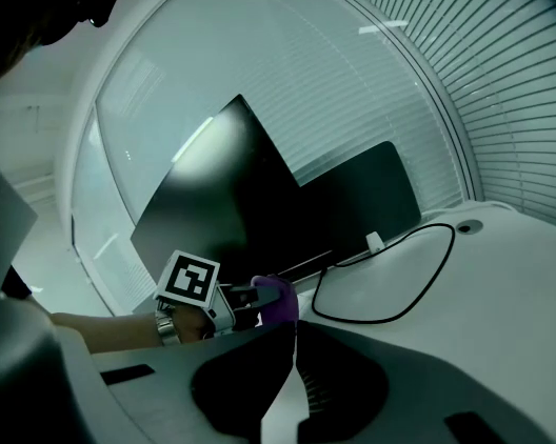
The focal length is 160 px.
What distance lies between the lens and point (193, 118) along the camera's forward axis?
478 mm

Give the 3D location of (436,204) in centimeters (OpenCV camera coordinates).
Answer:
(45.7, -6.2, 33.6)

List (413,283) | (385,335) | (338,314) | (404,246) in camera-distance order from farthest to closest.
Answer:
(404,246), (338,314), (413,283), (385,335)

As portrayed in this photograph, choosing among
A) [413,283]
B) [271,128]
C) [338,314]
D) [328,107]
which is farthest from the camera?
[271,128]

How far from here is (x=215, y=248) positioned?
0.362 m

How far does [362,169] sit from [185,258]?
410 millimetres

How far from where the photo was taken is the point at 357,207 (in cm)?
37.8

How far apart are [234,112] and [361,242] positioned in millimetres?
426

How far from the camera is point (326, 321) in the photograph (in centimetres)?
26.6

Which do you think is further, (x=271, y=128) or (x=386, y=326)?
(x=271, y=128)

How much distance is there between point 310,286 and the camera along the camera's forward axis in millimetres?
410

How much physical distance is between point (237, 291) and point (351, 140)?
17.80 inches

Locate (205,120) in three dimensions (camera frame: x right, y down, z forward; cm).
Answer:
(-24.1, -33.3, 46.8)

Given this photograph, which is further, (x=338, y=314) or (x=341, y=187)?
(x=341, y=187)

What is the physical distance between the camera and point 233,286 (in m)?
0.221

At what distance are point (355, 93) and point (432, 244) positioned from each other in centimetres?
44.4

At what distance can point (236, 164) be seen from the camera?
0.300 metres

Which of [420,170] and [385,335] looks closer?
[385,335]

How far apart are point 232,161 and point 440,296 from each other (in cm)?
42.8

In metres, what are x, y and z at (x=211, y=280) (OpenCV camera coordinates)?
(-0.090, 0.075, 0.197)

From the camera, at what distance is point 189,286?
18.1 cm

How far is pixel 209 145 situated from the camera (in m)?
0.312

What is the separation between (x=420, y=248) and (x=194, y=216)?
1.715 feet
